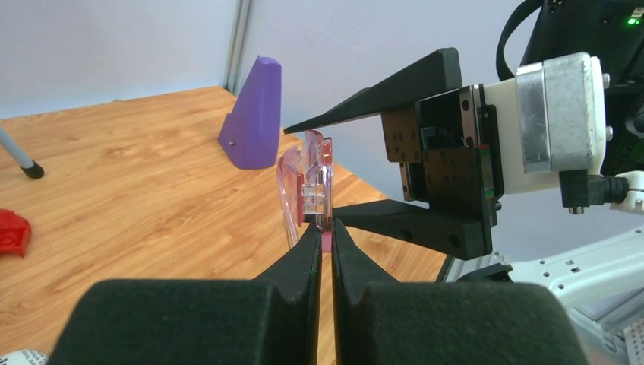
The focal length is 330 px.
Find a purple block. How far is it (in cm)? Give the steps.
Position in the image: (249, 134)
Opposite edges: (244, 169), (260, 57)
Size in the image = √((260 - 244)² + (169 - 57)²) = 113 px
True size ≈ 20.7 cm
Depth = focal length · true size / size in the image = 330 · 20.7 / 113 = 60.5 cm
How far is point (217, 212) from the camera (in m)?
0.528
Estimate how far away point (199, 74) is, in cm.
82.5
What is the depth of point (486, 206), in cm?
17.4
